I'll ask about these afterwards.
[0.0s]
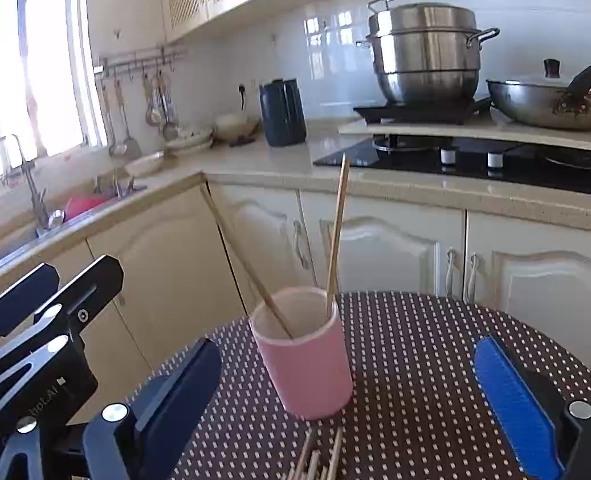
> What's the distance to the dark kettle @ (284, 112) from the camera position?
about 113 centimeters
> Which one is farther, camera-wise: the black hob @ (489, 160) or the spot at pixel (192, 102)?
the spot at pixel (192, 102)
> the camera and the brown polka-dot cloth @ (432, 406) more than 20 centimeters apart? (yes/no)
yes
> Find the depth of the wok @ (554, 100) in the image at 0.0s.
about 49 centimeters
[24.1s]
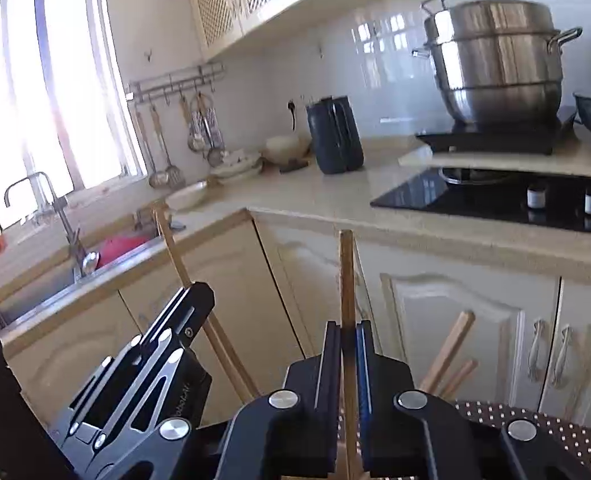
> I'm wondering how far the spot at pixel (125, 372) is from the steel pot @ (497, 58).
about 67 centimeters
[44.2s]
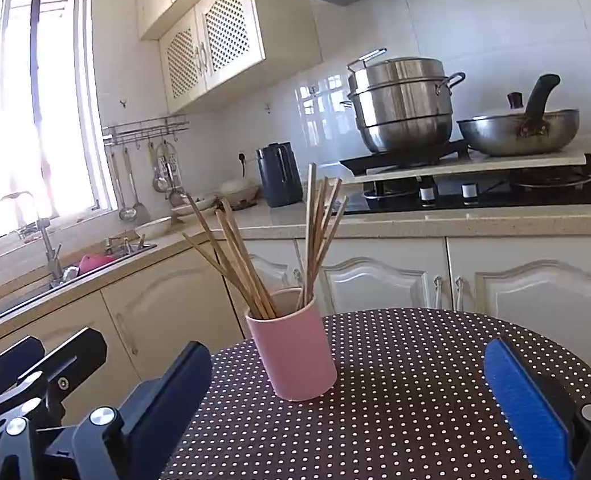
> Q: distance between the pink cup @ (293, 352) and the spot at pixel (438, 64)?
about 82 centimeters
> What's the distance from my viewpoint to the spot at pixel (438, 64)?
about 79 centimeters
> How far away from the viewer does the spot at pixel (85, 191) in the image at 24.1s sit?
about 128 centimeters
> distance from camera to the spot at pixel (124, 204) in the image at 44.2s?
about 152 centimeters
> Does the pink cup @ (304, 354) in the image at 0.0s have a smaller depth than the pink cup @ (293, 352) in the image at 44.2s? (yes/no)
yes
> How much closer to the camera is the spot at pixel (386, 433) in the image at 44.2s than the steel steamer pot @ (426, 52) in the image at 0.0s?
38 centimeters
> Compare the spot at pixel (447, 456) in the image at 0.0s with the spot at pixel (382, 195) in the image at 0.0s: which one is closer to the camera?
the spot at pixel (447, 456) in the image at 0.0s
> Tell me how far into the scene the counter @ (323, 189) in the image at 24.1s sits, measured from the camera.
about 93 centimeters
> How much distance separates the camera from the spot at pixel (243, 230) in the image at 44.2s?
about 106 centimeters
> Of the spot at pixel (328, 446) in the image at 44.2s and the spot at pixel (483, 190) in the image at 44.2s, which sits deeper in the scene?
the spot at pixel (483, 190) in the image at 44.2s
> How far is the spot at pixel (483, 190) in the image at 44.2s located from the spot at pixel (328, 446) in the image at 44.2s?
about 69 centimeters
